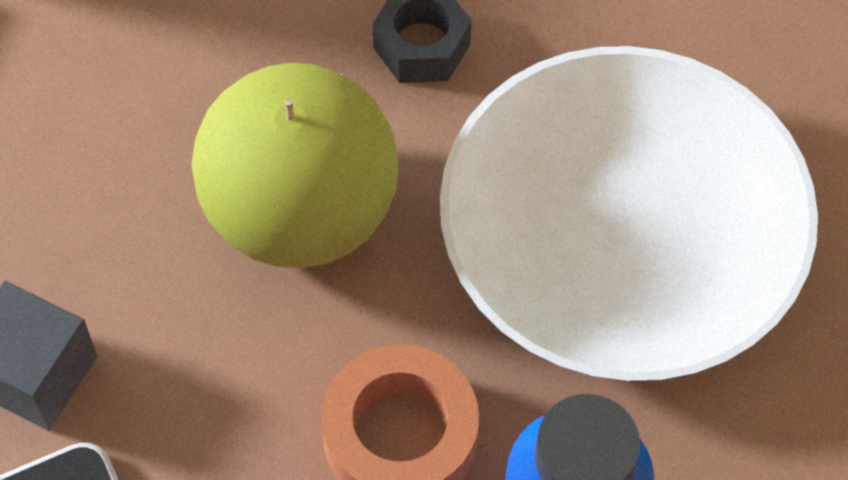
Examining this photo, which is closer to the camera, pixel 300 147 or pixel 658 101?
pixel 300 147

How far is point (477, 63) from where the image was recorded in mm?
734

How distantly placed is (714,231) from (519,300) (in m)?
0.077

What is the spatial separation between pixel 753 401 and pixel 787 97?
0.409ft

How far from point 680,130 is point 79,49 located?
22.8 cm

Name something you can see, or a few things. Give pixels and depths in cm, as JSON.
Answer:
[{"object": "bowl", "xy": [628, 213], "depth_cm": 70.0}, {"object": "cube", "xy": [40, 355], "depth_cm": 64.4}]

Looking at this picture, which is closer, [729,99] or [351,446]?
[351,446]

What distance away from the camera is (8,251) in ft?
2.285

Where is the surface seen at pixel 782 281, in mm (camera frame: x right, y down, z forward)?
(124, 14, 669)

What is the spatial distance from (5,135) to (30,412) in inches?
4.62

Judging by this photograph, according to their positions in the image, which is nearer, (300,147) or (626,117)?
(300,147)

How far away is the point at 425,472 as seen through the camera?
63.9cm

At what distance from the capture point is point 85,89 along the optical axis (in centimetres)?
72.7

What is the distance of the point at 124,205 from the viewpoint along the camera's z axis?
0.705 m

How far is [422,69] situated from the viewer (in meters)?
0.721

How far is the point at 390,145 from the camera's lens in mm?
664

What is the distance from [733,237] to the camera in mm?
694

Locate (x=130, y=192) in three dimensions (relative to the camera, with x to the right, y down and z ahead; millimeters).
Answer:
(-107, -17, 708)
